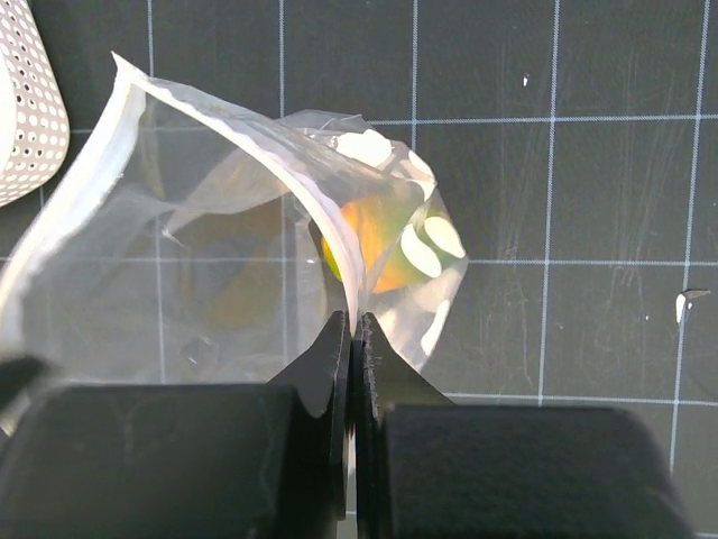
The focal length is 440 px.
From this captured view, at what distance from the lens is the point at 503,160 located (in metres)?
0.336

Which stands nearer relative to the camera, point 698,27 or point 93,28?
point 698,27

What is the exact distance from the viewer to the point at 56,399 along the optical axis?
34 mm

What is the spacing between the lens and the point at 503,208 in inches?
13.35

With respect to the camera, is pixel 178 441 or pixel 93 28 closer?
pixel 178 441

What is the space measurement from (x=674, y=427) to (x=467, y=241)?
8.65 inches

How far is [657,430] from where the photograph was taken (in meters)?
0.344

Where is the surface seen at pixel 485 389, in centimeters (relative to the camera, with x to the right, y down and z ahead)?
(10.0, 9.7, 35.4)

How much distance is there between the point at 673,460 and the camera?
345mm

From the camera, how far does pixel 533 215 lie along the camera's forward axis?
0.337 meters

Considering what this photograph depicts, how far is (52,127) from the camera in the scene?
33.1cm

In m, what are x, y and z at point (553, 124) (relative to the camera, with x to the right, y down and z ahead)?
(0.146, -0.109, 0.330)

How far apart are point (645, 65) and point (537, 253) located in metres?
0.157

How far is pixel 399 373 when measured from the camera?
92 mm

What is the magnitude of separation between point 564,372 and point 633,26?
26.4 centimetres

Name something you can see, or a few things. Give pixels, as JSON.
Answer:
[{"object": "zipper", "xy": [67, 197]}, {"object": "zip-top bag", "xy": [202, 270]}]

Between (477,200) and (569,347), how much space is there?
13.7 centimetres

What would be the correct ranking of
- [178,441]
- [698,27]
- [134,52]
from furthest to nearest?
1. [134,52]
2. [698,27]
3. [178,441]
